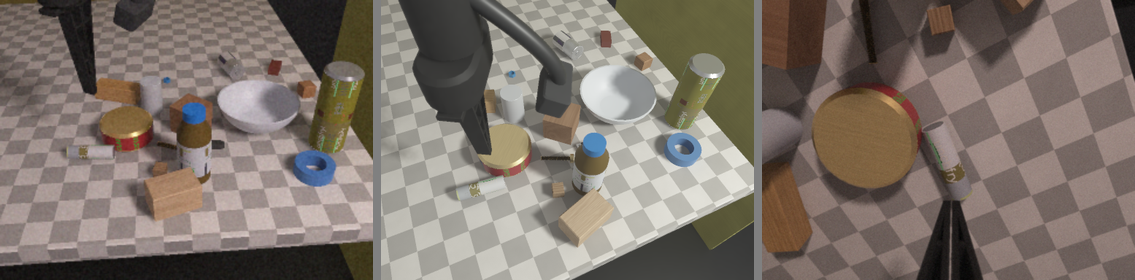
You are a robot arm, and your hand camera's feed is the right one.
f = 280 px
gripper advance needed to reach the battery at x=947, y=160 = 10.7 centimeters
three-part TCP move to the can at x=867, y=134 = left: 6.6 centimeters, then up: 0.9 centimeters, then forward: 9.4 centimeters
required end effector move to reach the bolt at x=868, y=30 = left: 6.4 centimeters, then up: 8.5 centimeters, then forward: 11.6 centimeters
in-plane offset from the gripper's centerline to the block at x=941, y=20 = left: 0.9 centimeters, then up: 9.1 centimeters
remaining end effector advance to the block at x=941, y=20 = 10.7 centimeters
